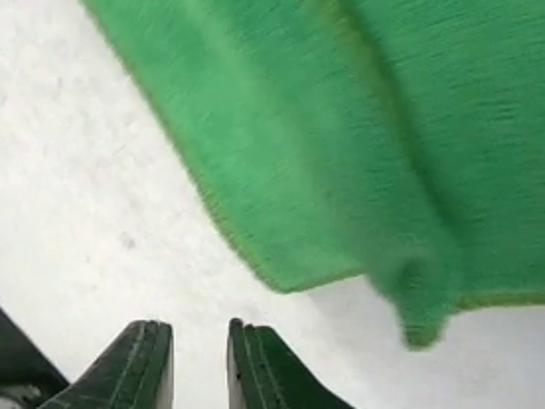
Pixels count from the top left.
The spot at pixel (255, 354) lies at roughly 120 mm from the camera.
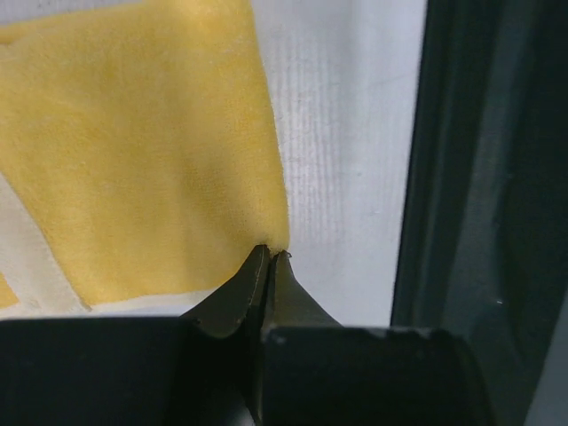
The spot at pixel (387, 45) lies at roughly 165 mm from the camera.
